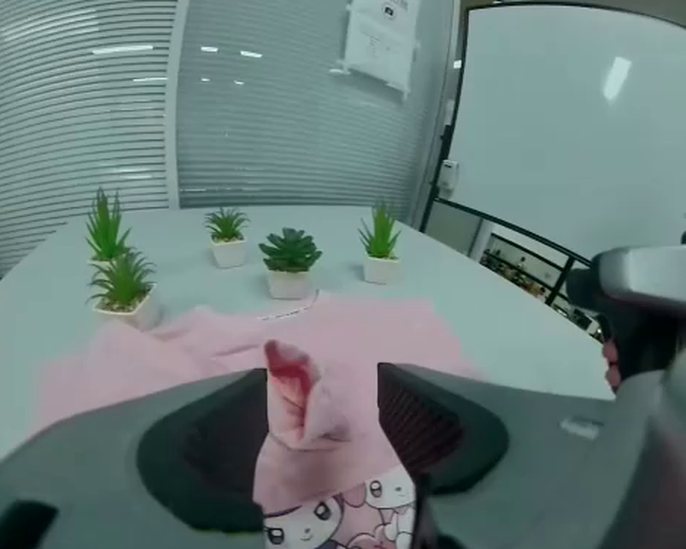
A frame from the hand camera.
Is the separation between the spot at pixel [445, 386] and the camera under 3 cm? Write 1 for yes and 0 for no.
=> 0
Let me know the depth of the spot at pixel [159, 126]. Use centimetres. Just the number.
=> 42.1
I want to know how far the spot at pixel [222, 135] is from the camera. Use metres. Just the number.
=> 0.535
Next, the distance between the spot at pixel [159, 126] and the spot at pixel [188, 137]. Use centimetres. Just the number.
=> 9.2
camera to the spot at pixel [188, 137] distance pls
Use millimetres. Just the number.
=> 484
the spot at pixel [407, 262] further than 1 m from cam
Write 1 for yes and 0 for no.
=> 0
